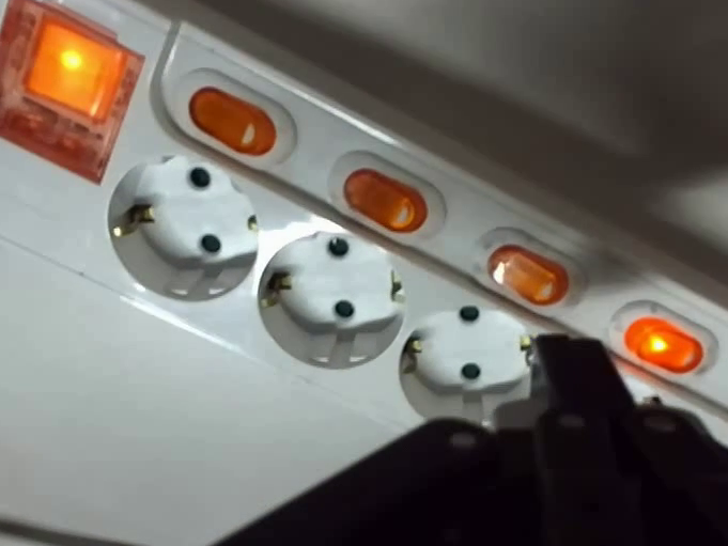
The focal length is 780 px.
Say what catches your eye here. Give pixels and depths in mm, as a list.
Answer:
- adapter [459,238]: 202 mm

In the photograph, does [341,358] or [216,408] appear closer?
[341,358]

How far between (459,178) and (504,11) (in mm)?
52

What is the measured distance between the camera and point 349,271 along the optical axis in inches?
8.77

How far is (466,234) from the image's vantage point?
0.659 feet

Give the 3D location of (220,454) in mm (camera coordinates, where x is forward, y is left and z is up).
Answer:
(278, 50, -64)

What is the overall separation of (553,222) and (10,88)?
0.448ft

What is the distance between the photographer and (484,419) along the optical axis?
0.728 feet

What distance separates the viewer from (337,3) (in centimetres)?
21.9

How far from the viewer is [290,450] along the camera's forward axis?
0.897 ft

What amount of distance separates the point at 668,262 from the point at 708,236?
0.073 feet

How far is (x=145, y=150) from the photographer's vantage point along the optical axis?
7.86 inches

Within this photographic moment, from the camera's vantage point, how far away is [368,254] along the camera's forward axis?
0.218m

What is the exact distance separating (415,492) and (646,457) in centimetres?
3.7

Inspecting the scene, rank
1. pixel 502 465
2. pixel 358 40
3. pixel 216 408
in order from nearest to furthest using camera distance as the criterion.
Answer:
1. pixel 502 465
2. pixel 358 40
3. pixel 216 408

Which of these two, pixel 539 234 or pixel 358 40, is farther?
pixel 358 40

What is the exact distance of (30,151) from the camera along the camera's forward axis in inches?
8.02

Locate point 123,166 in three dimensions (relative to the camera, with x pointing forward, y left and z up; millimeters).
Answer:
(202, 59, 26)
